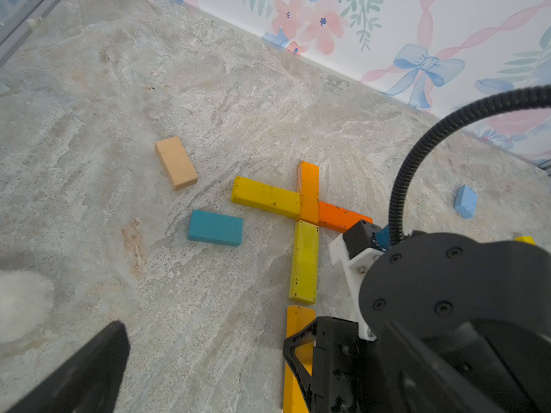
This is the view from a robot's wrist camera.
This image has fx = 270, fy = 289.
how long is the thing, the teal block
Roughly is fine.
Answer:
0.06 m
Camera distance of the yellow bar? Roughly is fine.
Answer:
0.33 m
